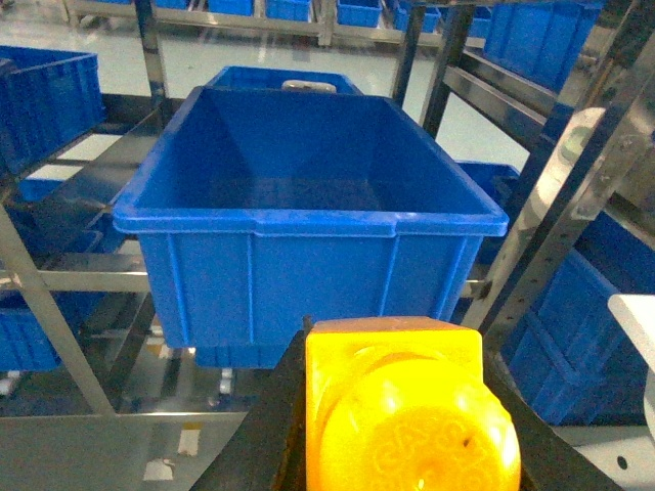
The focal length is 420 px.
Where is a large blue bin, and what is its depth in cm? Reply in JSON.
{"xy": [369, 227], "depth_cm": 36.6}
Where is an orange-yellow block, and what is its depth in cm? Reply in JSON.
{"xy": [405, 418], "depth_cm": 6.0}
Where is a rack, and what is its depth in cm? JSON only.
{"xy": [612, 77], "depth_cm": 44.1}
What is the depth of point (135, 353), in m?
0.969
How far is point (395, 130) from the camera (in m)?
0.711
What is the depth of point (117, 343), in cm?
90.8
